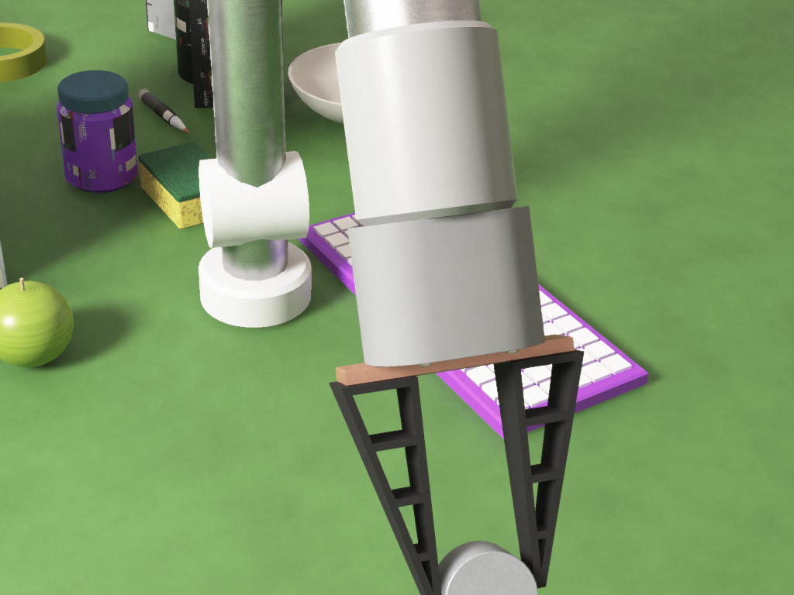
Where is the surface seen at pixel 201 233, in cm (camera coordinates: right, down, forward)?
(-16.8, -5.5, 112.8)

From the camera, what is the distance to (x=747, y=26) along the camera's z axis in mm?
1550

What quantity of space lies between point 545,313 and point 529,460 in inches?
20.41

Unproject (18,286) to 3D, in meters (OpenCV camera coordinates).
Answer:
(-0.274, -0.008, 0.950)

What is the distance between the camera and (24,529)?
0.83m

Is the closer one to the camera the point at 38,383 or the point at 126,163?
the point at 38,383

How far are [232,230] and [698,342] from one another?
37.1cm

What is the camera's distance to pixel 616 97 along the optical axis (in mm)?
1380

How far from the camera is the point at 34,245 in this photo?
1.10m

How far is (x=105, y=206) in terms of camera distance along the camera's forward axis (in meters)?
1.16

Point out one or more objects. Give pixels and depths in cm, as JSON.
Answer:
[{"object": "jar", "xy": [97, 131], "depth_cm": 113.5}]

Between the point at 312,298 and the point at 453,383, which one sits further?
the point at 312,298

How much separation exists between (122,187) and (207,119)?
0.512 ft

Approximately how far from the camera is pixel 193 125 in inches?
50.82

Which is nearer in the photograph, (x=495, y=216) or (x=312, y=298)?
(x=495, y=216)

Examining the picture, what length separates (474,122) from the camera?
18.86 inches

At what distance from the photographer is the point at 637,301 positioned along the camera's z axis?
1.07m

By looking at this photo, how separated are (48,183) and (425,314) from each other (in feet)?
2.58
